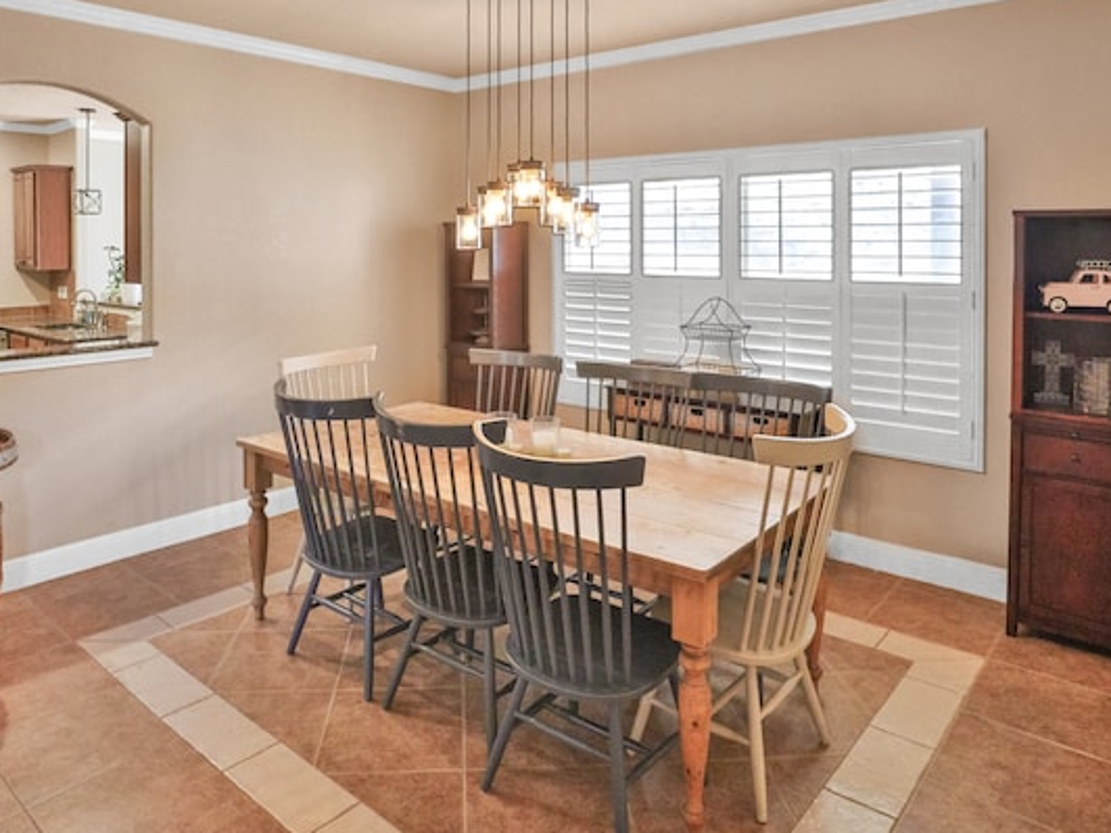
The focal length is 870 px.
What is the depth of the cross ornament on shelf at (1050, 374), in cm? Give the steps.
Endpoints: (1054, 340), (1054, 407)
Actual size ≈ 26.3 cm
Size in the image = 407 - 340 = 67 px
Depth = focal length * actual size / size in the image = 870 * 26.3 / 67 = 341.5 cm
